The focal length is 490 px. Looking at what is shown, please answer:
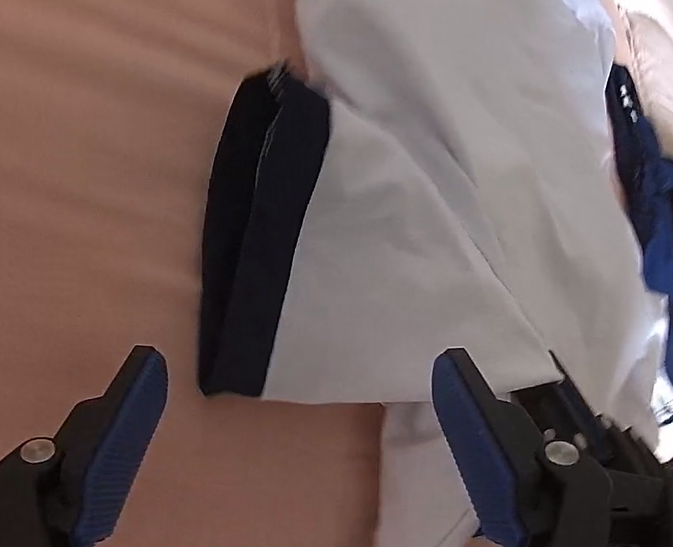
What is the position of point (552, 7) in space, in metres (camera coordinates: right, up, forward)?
(0.176, 0.204, 0.318)

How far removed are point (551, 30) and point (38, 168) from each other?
1.149 feet

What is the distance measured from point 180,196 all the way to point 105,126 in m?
0.032

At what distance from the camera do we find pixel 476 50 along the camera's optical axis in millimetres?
245

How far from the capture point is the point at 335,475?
0.177 metres

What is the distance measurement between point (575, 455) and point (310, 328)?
0.097 meters

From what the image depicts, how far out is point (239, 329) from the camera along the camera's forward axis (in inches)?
5.71

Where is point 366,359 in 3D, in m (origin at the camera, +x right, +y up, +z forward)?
(0.010, -0.029, 0.164)

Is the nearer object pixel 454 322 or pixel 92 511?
pixel 92 511

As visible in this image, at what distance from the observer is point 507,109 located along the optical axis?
252 mm

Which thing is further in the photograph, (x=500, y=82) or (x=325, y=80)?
(x=500, y=82)

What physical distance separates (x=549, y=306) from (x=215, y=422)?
0.568 feet

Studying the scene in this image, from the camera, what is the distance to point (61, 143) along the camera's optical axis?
121 millimetres

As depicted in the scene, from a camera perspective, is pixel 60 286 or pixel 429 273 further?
pixel 429 273

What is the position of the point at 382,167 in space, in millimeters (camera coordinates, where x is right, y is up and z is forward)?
(16, 35, 159)

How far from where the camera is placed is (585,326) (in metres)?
0.253

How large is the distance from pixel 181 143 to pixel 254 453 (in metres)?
0.105

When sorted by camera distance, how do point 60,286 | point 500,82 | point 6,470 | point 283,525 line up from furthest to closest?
point 500,82
point 283,525
point 60,286
point 6,470

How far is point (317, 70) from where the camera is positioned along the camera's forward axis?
0.174 metres

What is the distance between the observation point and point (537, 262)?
0.232m

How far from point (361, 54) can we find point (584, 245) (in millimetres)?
168

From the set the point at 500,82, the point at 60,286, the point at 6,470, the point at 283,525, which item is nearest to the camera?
the point at 6,470

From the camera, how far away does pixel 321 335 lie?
0.158m
